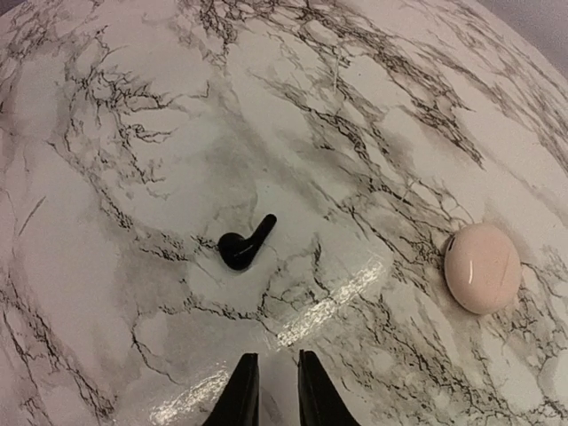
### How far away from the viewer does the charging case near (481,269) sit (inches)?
5.0 inches.

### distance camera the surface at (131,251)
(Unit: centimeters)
14.0 centimeters.

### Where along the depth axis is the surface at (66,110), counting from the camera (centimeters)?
17.6 centimeters.

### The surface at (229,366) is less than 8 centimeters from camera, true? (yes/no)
No.

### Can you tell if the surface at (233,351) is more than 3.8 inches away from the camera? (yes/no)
Yes.

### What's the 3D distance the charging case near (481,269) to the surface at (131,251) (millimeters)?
175 millimeters.

